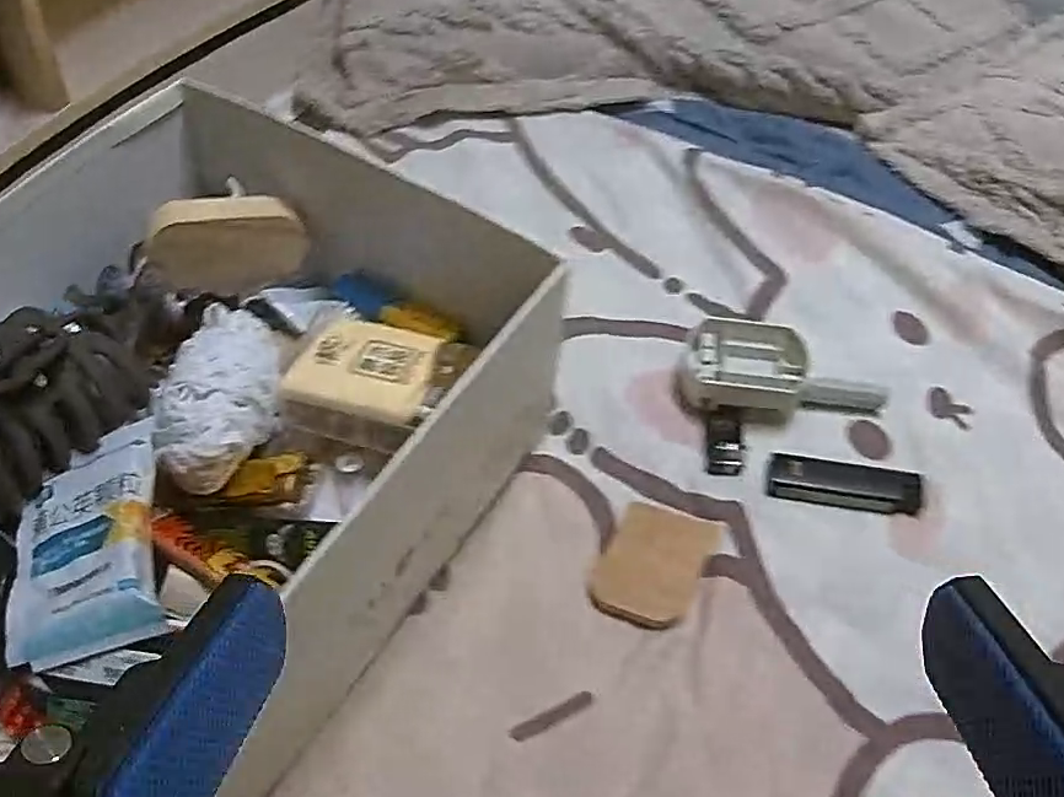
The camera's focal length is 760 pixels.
The location of the grey holder at pixel (750, 369): how do I move the wooden tag at pixel (657, 565) there, using the camera's left/right, up/down and forward/back? Use millimeters.
=> 49 to the right; 85 up; 53 forward
Compared with the wooden tag, is the white box at pixel (406, 491) further right or left in the photo?
=> left
In the robot's view, is the wooden tag wider than 100 mm?
=> No
Picture-wise, is the white box at pixel (406, 491) up or down from the grey holder at pixel (750, 369)?
=> down
In camera depth, does carrying the white box at pixel (406, 491) to the grey holder at pixel (750, 369) take it farther from the lens or closer to the lens?
=> farther
